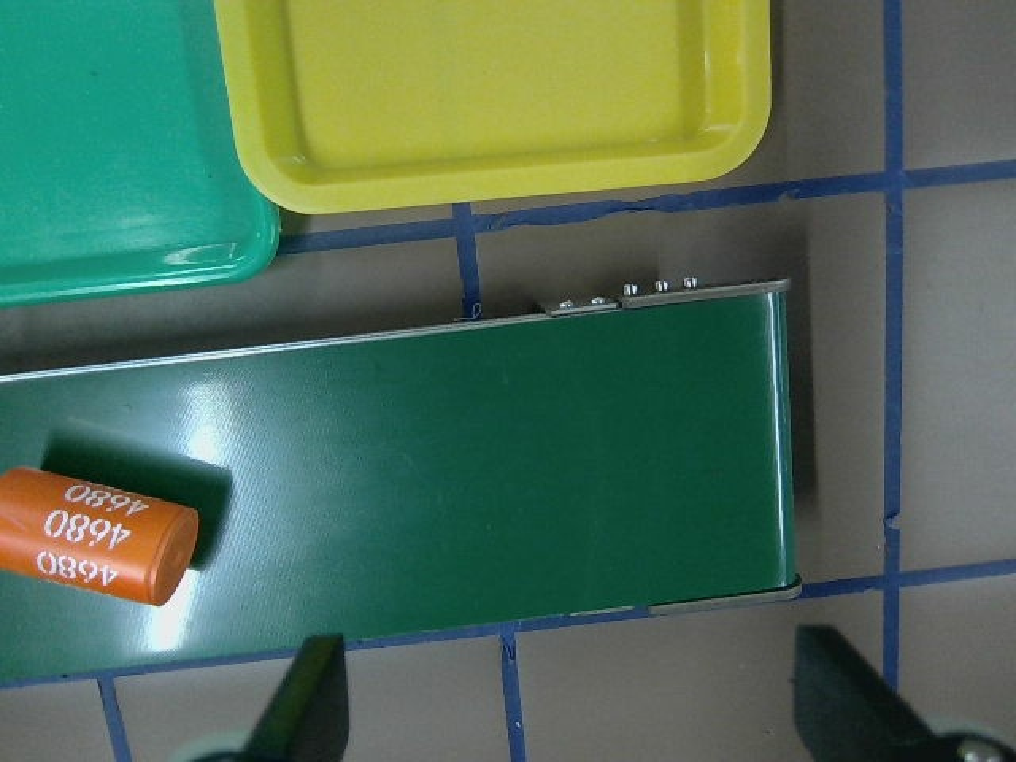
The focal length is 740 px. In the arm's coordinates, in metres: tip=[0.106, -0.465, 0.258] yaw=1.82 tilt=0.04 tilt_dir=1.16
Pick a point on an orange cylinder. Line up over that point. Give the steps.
Orange cylinder: at (75, 532)
Going straight down, the gripper lands at: (523, 446)
Error right in the picture ≈ -0.207 m
Error up in the picture ≈ -0.030 m
Picture right, in the arm's axes = (cos(yaw), sin(yaw)) = (cos(1.82), sin(1.82)) = (-0.247, 0.969)
Picture up, in the arm's axes = (-sin(yaw), cos(yaw)) = (-0.969, -0.247)
Move = error right × picture right + error up × picture up = -0.207 × (-0.247, 0.969) + (-0.030) × (-0.969, -0.247) = (0.080, -0.193) m
Goal = tip + move = (0.106, -0.465) + (0.080, -0.193) = (0.186, -0.658) m
Length of the move = √(0.080² + (-0.193)²) = 0.209 m
Lined up already (within 0.02 m)? 0.209 ≥ 0.02, so no
